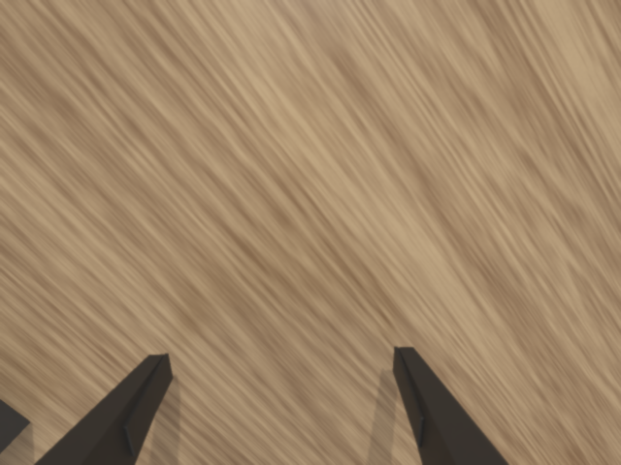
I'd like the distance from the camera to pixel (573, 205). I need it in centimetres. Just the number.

10.8

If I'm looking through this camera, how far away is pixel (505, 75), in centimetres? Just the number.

9.8

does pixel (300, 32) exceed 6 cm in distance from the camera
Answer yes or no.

Yes

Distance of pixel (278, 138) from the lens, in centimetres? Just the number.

10.1

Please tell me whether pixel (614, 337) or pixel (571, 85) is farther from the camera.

pixel (614, 337)

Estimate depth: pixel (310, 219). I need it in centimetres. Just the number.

10.8

